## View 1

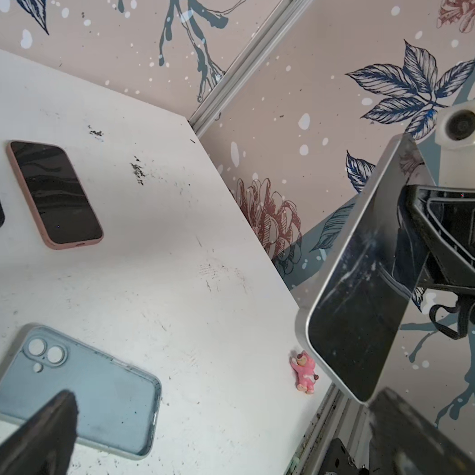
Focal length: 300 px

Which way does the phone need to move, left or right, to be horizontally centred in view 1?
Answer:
right
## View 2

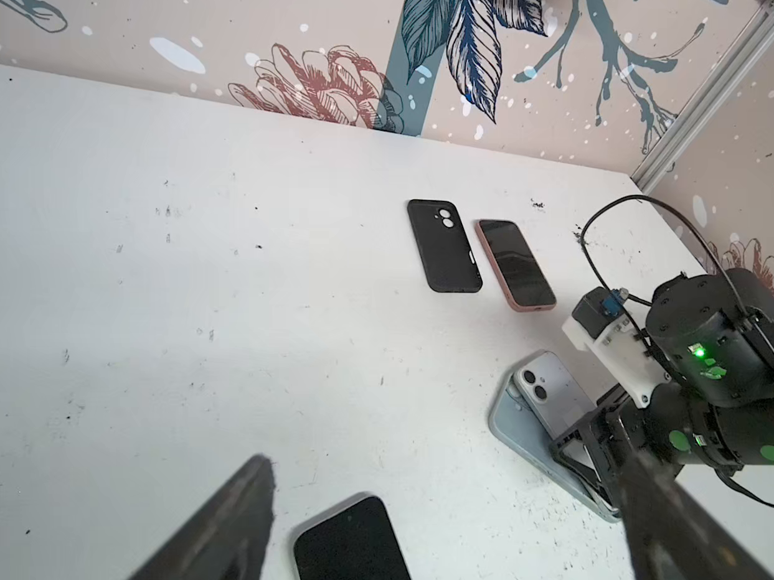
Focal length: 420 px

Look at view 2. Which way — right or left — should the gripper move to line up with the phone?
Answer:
right
